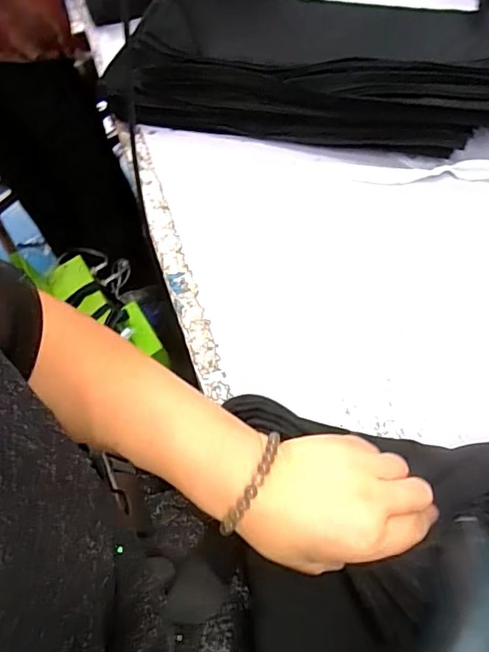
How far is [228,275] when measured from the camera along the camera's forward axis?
0.728 meters

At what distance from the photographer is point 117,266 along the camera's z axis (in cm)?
106.8

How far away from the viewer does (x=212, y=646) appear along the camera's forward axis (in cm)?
29.6

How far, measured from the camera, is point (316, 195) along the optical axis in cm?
65.7

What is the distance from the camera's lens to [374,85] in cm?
59.3

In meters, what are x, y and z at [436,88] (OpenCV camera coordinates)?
(0.239, -0.295, 0.576)

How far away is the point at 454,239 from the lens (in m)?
0.600

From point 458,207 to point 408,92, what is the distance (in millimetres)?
157

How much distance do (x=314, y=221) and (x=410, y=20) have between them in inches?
14.99

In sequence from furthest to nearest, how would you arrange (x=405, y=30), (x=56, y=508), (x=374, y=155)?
(x=405, y=30)
(x=374, y=155)
(x=56, y=508)

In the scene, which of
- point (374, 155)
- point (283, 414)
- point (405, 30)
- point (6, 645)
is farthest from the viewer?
point (405, 30)

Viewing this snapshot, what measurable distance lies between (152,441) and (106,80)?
605mm

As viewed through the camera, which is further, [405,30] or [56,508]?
[405,30]

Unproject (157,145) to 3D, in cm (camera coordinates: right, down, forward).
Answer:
(-12.6, -26.8, 71.3)

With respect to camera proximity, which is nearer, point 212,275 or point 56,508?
point 56,508

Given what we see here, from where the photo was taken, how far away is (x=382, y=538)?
1.035 feet

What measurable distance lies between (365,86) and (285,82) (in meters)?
0.103

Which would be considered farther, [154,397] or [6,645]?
[154,397]

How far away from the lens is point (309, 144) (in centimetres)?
64.9

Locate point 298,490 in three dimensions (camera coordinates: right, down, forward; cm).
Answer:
(3.6, 10.3, 32.0)

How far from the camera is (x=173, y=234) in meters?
0.606

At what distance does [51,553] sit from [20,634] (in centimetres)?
2.2

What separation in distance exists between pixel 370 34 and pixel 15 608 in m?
0.817
